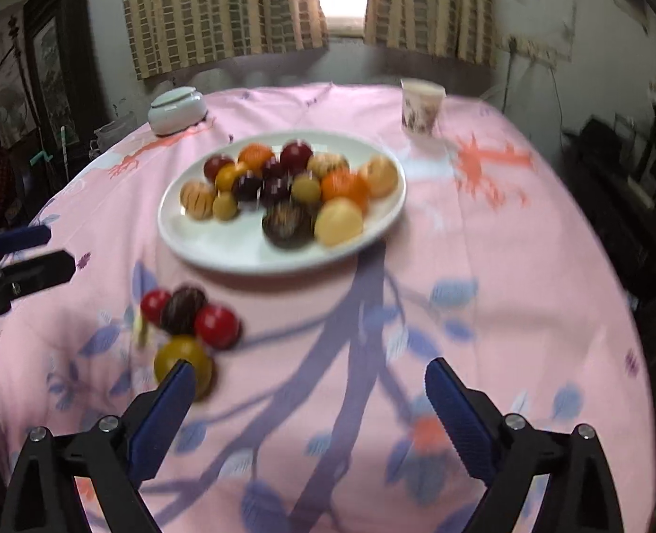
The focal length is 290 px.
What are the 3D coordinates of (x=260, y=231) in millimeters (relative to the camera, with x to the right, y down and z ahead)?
(-63, -34, 267)

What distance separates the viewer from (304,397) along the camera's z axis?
167mm

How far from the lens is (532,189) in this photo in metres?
0.298

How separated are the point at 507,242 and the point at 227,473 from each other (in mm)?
296

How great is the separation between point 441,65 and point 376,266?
106.8cm

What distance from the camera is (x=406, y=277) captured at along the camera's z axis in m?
0.224

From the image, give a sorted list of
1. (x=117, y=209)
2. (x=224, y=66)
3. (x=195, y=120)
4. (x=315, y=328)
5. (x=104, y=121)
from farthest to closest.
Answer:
(x=104, y=121) → (x=224, y=66) → (x=195, y=120) → (x=117, y=209) → (x=315, y=328)

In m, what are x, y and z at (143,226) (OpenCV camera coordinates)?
(-0.214, -0.049, 0.289)

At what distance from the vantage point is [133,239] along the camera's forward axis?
27.5cm

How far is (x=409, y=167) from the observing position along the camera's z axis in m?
0.345

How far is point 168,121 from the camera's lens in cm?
49.1

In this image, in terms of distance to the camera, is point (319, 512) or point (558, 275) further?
point (558, 275)

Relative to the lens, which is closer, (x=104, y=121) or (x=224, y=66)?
(x=224, y=66)

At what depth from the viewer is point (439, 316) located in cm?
20.0

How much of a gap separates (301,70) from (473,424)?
4.117 ft

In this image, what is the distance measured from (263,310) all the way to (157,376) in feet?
0.305

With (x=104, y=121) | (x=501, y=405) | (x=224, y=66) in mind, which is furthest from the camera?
(x=104, y=121)

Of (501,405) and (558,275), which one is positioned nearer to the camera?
(501,405)

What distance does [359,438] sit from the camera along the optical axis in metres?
0.147

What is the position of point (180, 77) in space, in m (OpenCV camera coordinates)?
(-0.681, -0.915, 1.035)

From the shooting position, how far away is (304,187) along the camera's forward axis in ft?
0.805

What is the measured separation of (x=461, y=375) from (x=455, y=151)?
0.326 meters

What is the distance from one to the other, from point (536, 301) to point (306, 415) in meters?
0.199
